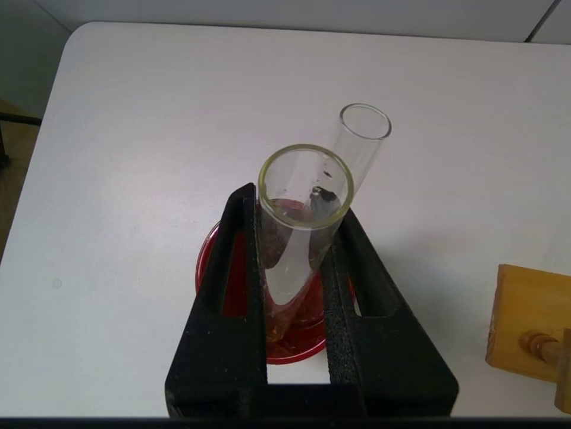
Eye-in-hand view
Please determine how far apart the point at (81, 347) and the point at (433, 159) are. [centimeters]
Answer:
31.2
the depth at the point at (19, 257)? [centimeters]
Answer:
32.7
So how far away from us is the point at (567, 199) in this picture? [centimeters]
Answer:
26.6
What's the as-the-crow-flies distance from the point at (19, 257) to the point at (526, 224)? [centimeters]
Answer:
40.6
